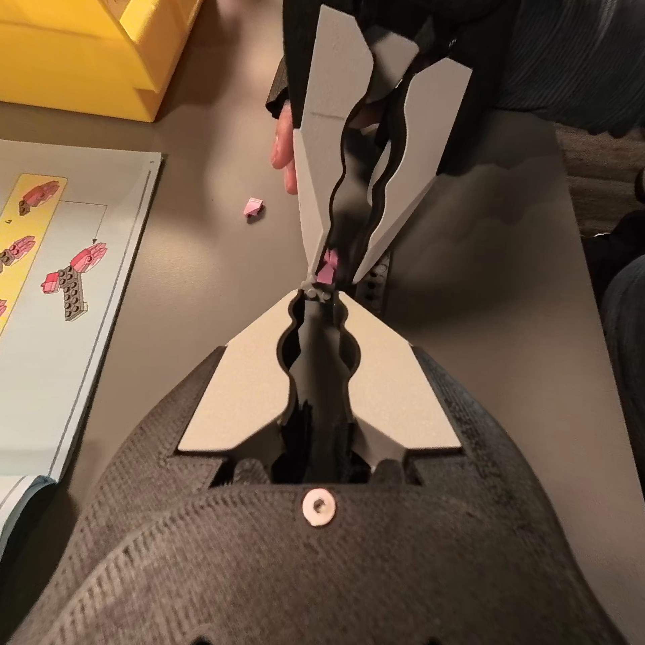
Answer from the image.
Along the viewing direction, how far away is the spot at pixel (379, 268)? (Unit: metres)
approximately 0.164 m
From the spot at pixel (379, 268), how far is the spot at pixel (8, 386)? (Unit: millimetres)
approximately 204 mm
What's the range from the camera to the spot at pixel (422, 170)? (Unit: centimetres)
approximately 12.6 cm
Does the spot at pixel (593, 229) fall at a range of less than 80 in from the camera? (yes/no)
yes
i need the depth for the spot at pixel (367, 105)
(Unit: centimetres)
approximately 15.3 cm
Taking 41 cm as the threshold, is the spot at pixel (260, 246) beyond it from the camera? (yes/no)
no
